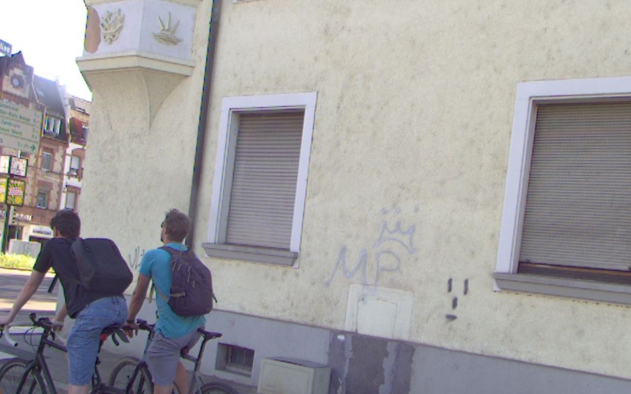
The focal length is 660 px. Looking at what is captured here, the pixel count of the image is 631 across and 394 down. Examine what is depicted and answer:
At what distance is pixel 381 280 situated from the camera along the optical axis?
7.48 m

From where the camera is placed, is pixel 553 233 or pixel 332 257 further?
pixel 332 257

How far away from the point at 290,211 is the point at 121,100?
3383mm

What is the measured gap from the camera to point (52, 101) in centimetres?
7040

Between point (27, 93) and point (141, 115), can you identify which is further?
point (27, 93)

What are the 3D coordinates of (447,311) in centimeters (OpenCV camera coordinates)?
(142, 118, 698)

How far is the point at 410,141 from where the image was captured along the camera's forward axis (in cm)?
754

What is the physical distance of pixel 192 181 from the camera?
30.4 feet

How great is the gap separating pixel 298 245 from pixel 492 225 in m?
2.43

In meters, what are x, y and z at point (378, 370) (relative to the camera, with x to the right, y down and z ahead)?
(0.70, 1.86, 7.20)

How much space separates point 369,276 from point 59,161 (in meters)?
65.7

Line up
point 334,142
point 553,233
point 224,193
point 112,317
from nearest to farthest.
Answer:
point 112,317 < point 553,233 < point 334,142 < point 224,193

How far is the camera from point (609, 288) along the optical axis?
6019mm

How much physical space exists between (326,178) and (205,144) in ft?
6.74

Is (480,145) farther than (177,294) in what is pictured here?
Yes

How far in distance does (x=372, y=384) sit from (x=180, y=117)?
4.64 meters

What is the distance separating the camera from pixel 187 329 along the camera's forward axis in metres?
4.99

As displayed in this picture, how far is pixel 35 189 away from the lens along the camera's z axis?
6561 centimetres

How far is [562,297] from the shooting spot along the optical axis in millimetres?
6285

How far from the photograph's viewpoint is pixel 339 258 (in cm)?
779

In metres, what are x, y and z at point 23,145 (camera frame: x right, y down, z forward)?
(-4.79, -0.80, 11.31)

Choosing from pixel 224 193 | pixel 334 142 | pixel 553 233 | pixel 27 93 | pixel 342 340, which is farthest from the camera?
pixel 27 93

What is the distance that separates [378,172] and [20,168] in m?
31.1
